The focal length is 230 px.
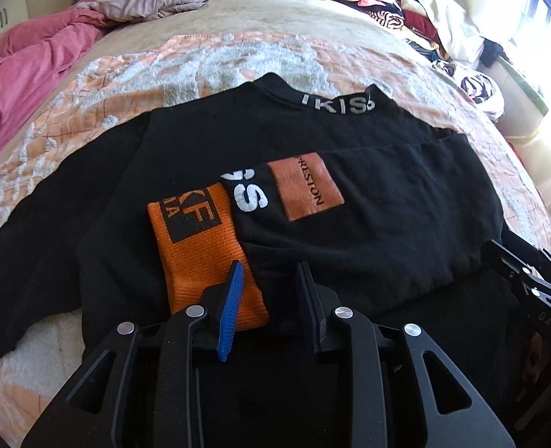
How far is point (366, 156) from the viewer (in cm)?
17.7

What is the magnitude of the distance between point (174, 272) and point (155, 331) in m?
0.05

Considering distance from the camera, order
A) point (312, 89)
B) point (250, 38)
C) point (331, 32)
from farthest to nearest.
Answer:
point (331, 32), point (250, 38), point (312, 89)

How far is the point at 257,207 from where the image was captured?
0.459 feet

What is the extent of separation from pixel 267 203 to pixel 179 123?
0.11 meters

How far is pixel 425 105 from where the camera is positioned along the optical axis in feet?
0.92

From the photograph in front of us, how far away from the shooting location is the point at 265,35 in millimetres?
354

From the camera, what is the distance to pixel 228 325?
0.262 feet

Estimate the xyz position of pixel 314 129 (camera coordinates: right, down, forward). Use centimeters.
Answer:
(3.5, -8.3, 19.1)

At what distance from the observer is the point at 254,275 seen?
117 millimetres

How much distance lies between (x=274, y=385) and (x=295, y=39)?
531mm

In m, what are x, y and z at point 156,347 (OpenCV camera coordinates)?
(-0.040, 0.043, 0.063)

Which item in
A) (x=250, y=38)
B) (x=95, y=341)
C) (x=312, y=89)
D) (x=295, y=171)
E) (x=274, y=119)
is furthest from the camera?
(x=250, y=38)

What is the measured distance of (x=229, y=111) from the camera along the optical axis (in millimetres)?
184

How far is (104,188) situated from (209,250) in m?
0.10

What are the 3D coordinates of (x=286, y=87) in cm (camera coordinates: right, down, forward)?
(1.2, -14.1, 21.0)

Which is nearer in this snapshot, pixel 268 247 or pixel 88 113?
pixel 268 247

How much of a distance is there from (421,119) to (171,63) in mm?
375

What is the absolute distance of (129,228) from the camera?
0.12 m

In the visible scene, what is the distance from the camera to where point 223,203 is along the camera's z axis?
0.13m

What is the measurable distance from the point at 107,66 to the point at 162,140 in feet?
0.94

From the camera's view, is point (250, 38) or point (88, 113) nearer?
point (88, 113)

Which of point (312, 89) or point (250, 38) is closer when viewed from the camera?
point (312, 89)
